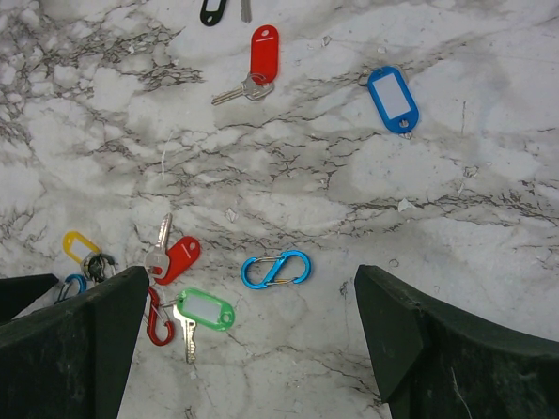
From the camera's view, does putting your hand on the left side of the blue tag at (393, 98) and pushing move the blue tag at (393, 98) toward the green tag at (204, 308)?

No

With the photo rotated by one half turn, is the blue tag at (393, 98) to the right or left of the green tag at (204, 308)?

Left

